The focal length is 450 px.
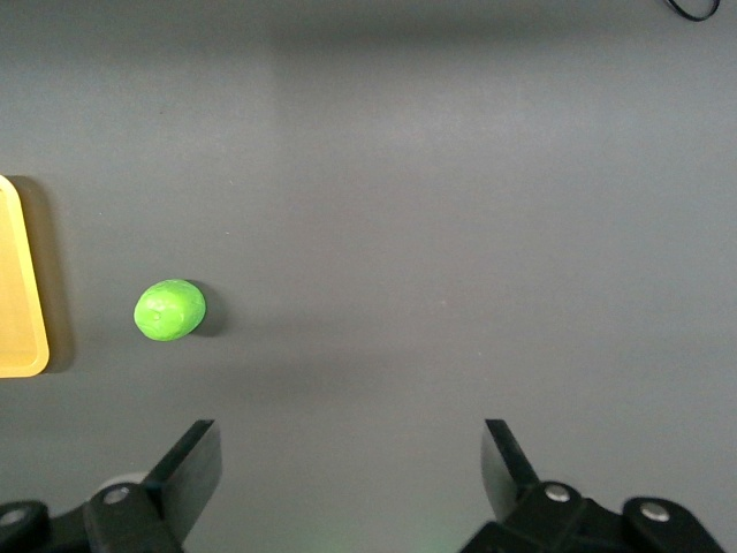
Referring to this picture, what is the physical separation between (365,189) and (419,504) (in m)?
0.450

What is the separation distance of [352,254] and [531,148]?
0.257m

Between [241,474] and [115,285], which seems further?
[241,474]

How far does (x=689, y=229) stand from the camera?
56.2cm

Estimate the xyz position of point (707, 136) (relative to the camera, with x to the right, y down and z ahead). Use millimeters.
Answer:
(412, -174, 540)

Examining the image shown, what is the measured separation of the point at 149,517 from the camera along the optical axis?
9.7 cm

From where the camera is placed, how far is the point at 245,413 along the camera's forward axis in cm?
61.5

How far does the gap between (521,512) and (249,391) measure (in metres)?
0.555

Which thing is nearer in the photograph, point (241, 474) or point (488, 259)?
point (488, 259)

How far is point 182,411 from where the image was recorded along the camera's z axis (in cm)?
61.6

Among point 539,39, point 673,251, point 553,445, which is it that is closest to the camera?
point 539,39

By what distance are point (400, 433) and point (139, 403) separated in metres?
0.364

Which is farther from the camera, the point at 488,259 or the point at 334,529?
the point at 334,529

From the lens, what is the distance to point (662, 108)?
1.757 feet

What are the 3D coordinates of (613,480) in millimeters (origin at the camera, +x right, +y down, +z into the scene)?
(345, 289, 629)

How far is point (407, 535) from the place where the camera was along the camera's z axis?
2.128 feet

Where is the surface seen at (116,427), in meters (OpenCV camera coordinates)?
(-0.358, 0.210, 0.621)

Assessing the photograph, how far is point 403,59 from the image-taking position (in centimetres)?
52.8

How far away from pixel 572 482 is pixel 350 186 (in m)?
0.518

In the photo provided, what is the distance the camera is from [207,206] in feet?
1.846

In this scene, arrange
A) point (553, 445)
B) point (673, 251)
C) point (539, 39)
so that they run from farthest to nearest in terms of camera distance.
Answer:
1. point (553, 445)
2. point (673, 251)
3. point (539, 39)

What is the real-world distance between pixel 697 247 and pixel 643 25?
0.915 ft

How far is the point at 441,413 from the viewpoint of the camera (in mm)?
612
